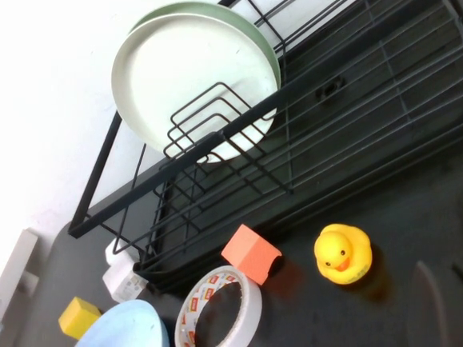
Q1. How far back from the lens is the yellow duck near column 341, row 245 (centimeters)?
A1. about 38.8cm

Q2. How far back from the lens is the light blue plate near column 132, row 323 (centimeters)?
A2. about 53.9cm

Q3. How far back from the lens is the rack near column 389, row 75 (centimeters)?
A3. about 51.7cm

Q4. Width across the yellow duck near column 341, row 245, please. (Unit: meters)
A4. about 0.045m

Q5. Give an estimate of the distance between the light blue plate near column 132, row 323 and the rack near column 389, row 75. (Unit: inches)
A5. about 15.3in

